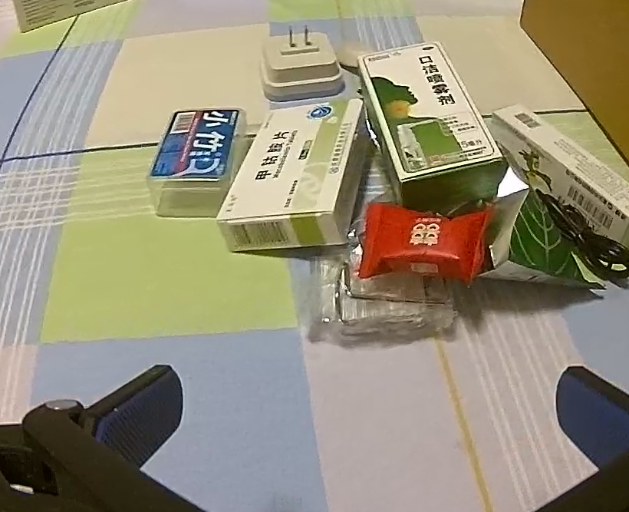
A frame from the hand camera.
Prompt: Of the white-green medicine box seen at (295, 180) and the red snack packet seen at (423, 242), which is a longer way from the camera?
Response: white-green medicine box

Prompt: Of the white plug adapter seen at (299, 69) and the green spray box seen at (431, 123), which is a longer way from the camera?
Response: white plug adapter

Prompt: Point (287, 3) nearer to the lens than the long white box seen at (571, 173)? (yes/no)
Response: no

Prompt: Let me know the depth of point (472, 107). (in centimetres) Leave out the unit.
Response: 30.4

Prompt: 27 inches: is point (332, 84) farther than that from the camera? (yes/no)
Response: no

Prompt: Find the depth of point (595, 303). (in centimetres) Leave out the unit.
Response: 30.2

